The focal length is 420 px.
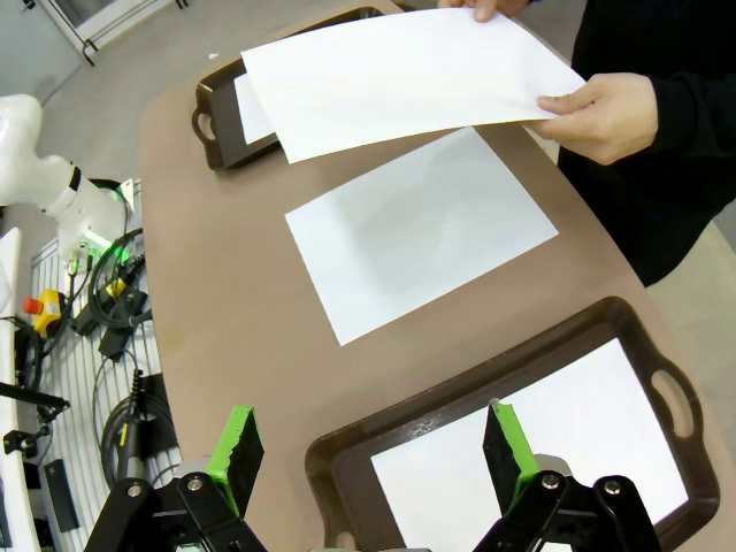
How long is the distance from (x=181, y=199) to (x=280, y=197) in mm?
187

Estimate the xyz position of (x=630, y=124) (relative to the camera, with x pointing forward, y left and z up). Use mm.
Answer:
(286, -223, 140)

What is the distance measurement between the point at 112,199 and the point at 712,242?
2.012 metres

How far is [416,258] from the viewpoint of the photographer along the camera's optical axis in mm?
494

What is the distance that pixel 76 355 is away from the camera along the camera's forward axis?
71.6 cm

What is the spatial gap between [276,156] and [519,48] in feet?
1.278

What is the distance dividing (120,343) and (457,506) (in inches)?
25.56

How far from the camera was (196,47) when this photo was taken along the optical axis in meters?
2.431

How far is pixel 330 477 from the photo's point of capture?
0.407 metres

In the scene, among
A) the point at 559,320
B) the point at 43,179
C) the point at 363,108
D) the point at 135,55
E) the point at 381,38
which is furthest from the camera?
the point at 135,55

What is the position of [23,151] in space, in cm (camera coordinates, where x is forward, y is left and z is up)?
(50.7, 60.1, 23.8)

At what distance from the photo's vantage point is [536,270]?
458 mm

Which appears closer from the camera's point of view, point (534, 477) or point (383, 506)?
point (534, 477)

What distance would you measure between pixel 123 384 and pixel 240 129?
51.0 centimetres

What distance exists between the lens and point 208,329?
1.691ft

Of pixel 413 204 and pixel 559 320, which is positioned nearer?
pixel 559 320

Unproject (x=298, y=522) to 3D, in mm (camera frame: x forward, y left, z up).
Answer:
(402, 79, -258)

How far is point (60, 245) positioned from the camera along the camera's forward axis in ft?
2.400

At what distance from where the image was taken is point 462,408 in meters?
0.411

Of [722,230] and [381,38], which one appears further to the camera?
[722,230]

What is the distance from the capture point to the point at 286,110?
33.6cm

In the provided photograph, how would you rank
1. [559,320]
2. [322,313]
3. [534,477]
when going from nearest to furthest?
[534,477], [559,320], [322,313]

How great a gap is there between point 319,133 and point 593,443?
39.9 cm
